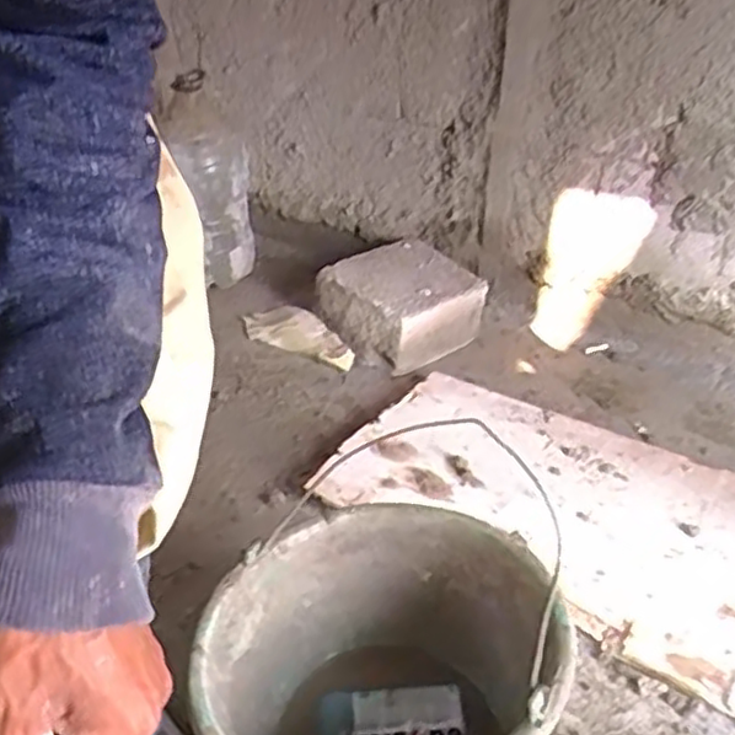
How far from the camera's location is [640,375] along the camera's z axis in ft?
3.81

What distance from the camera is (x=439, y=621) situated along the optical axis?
0.68 m

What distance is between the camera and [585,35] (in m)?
1.05

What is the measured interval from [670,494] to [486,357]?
1.090 feet

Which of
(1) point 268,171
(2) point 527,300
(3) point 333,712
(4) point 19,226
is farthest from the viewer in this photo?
(1) point 268,171

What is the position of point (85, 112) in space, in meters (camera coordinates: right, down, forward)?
(-0.113, -0.102, 0.328)

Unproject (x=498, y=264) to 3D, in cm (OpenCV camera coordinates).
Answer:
(20.2, -15.8, 127.7)

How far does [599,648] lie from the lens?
77.4 centimetres

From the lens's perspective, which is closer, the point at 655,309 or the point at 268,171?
the point at 655,309

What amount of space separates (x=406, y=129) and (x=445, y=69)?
0.367 ft

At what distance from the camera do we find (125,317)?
1.088ft

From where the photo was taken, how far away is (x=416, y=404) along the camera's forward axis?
1.07 m

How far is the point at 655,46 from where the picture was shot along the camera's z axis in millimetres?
1011

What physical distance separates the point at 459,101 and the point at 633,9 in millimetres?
262

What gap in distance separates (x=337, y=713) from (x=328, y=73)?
966 millimetres

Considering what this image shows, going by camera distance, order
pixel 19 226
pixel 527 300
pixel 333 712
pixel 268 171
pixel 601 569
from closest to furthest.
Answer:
pixel 19 226, pixel 333 712, pixel 601 569, pixel 527 300, pixel 268 171

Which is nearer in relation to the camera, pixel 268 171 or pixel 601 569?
pixel 601 569

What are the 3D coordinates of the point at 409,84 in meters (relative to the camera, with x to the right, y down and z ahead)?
(0.062, -0.416, 1.219)

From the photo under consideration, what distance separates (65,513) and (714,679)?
2.167 feet

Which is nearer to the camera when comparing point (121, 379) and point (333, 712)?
point (121, 379)

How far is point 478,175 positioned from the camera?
1222 mm

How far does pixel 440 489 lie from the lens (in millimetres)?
921

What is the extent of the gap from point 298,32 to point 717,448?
85.4 cm
